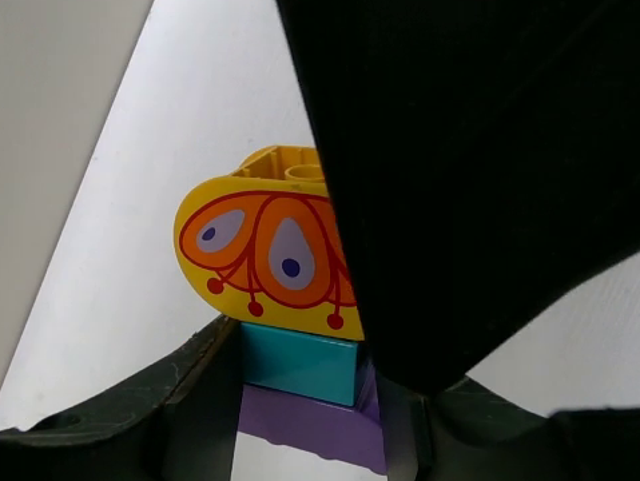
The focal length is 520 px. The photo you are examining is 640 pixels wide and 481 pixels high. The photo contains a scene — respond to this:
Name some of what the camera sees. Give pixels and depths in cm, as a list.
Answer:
- purple brick (318, 425): 14.0 cm
- teal brick (298, 364): 13.3 cm
- yellow brick (265, 250): 12.2 cm

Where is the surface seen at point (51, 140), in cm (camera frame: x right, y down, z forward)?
(-21.6, -8.0, 42.6)

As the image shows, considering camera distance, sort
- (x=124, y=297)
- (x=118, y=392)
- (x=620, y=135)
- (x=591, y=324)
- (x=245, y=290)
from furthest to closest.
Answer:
(x=124, y=297) → (x=591, y=324) → (x=245, y=290) → (x=118, y=392) → (x=620, y=135)

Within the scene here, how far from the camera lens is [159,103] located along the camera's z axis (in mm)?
440

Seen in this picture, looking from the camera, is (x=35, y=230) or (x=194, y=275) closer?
(x=194, y=275)

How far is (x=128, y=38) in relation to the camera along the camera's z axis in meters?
0.450

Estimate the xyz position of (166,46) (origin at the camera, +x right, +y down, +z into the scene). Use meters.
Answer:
(-0.128, -0.162, 0.444)

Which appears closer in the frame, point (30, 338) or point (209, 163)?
point (209, 163)

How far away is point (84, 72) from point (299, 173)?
36.3 cm

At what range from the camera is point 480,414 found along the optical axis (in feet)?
0.240

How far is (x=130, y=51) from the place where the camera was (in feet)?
1.497

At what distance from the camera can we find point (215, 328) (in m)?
0.127

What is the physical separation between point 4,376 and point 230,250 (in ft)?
1.498

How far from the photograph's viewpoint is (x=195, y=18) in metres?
0.436

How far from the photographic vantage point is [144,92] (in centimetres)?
44.7

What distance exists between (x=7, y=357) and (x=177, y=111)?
27.2 centimetres

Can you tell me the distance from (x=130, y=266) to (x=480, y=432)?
0.410 m

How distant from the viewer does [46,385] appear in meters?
0.455
